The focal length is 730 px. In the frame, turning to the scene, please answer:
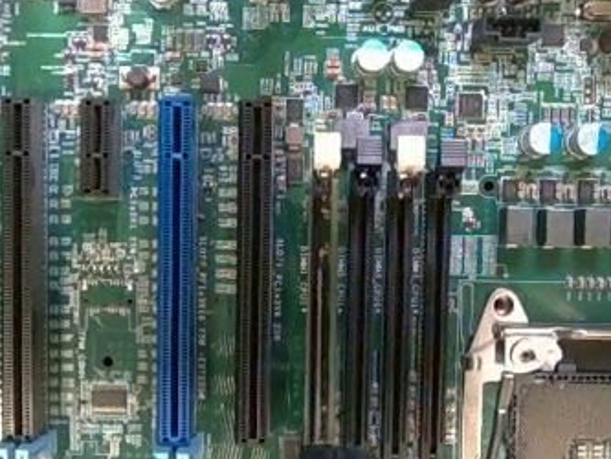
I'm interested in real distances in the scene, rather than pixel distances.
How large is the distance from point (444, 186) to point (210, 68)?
0.229ft

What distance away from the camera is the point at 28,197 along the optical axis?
0.612 ft

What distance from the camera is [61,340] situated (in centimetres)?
19.5

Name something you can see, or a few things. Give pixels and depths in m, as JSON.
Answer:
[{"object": "motherboard", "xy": [116, 369], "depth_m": 0.195}]

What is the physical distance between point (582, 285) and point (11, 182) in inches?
6.14

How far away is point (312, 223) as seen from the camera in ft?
0.641

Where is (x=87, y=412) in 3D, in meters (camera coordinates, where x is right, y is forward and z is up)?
(-0.060, 0.195, -0.050)

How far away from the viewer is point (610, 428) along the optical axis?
0.653 feet

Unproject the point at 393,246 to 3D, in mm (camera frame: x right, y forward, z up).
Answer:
(23, 195, -5)

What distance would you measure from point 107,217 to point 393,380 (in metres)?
0.090

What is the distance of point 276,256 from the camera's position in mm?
196

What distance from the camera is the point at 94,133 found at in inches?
7.34

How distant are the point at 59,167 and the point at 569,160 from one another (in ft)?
0.455

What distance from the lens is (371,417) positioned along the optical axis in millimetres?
196

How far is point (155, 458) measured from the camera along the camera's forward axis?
0.181 m
